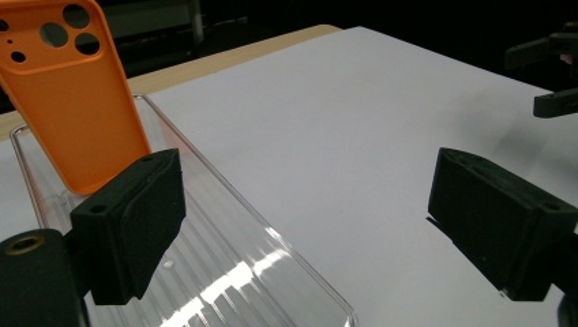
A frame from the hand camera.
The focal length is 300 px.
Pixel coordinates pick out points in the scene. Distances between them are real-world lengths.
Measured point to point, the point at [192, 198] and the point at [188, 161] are 0.052 metres apart.
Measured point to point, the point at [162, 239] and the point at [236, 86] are 0.374 metres apart.
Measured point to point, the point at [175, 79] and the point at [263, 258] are 0.356 metres apart.
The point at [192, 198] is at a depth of 0.272 metres.
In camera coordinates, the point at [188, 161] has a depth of 0.308 metres.
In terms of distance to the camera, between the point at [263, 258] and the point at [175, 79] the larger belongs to the point at [175, 79].
